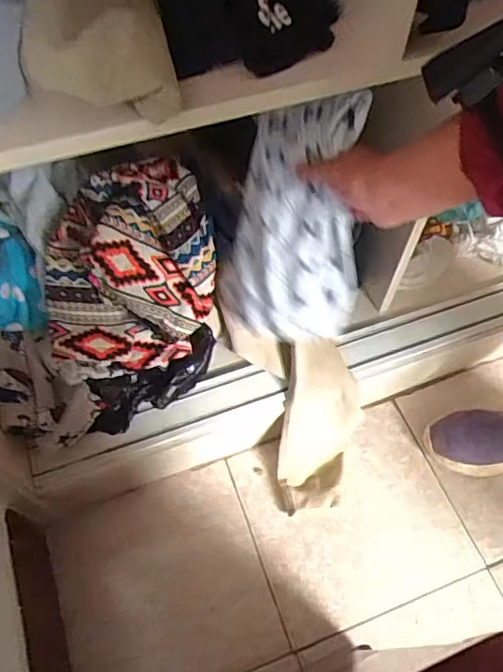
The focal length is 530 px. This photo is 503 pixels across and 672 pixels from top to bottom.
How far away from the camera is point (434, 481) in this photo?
820 mm

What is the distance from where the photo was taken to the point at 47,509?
74.4 cm

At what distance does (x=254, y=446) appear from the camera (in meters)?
0.839

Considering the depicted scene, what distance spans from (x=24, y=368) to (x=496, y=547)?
70.9 centimetres

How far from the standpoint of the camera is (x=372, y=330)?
0.808 metres

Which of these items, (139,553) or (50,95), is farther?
(139,553)

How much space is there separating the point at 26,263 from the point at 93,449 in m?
0.257

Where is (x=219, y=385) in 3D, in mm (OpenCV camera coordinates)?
(-46, 70, 757)

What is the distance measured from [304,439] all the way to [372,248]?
1.006 ft

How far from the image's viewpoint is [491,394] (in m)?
0.911

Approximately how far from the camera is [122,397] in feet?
2.324

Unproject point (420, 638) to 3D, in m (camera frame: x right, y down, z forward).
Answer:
(0.229, 0.410, 0.715)

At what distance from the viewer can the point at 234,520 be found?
0.788 metres

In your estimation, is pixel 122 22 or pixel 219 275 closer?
pixel 122 22

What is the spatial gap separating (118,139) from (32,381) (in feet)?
1.216

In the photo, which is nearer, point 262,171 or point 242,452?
point 262,171

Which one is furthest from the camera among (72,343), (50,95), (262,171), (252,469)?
(252,469)

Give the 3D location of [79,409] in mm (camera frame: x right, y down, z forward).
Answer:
(-217, 92, 663)

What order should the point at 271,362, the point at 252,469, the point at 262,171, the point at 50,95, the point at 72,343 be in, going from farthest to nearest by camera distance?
the point at 252,469 → the point at 271,362 → the point at 72,343 → the point at 262,171 → the point at 50,95

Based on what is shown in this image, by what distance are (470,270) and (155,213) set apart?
555 millimetres

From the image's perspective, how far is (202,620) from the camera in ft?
2.377

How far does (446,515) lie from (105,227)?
2.091 ft

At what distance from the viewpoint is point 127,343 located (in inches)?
25.58
